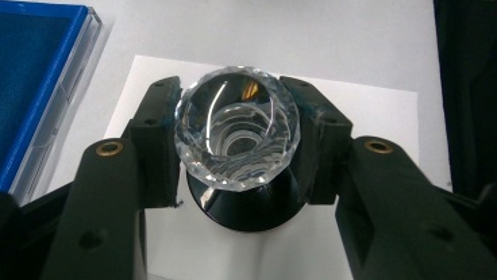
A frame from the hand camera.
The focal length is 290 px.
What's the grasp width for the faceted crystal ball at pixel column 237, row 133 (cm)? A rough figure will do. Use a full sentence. The estimated width of the faceted crystal ball at pixel column 237, row 133 is 4 centimetres.
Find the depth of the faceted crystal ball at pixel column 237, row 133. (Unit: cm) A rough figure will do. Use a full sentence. Along the camera's viewing axis, the faceted crystal ball at pixel column 237, row 133 is 9 centimetres out.
